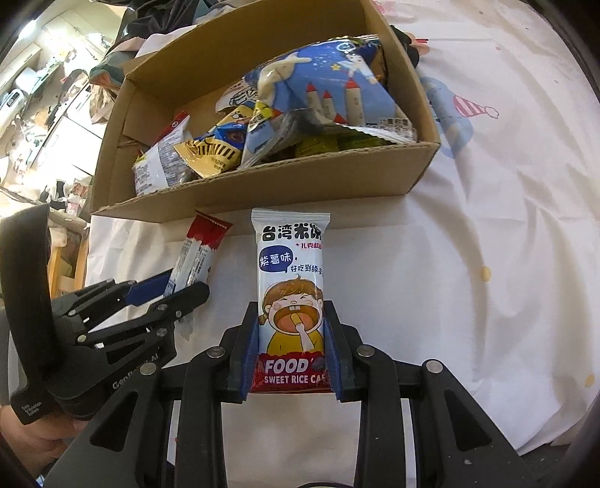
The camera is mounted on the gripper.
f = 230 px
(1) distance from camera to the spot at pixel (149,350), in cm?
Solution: The spot at pixel (149,350) is at a depth of 9.4 centimetres.
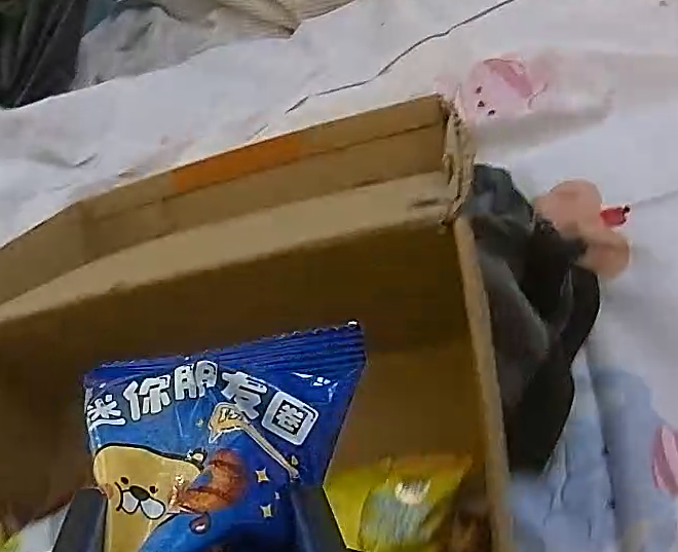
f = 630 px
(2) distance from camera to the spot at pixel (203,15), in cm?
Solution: The spot at pixel (203,15) is at a depth of 90.6 centimetres.
